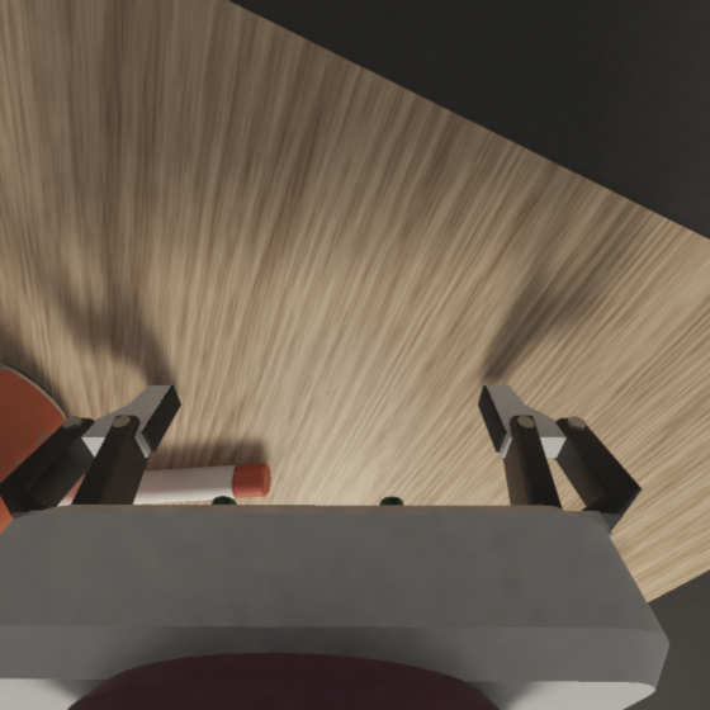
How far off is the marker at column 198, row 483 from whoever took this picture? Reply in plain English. 14.2 centimetres.
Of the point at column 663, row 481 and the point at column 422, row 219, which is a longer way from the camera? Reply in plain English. The point at column 663, row 481, I'd say.
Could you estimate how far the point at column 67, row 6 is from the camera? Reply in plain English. Maybe 7.2 centimetres.
